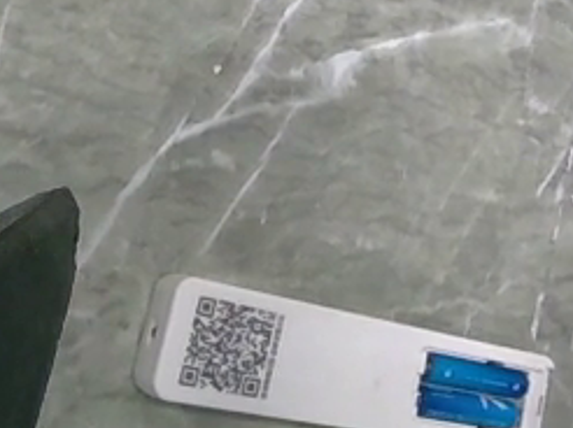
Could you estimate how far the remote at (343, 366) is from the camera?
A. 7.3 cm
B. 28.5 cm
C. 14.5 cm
B
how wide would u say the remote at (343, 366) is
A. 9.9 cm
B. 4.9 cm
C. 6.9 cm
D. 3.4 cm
D
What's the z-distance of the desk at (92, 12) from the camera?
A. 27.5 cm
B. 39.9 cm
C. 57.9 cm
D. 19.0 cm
A
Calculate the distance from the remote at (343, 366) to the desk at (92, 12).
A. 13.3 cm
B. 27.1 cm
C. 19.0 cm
A
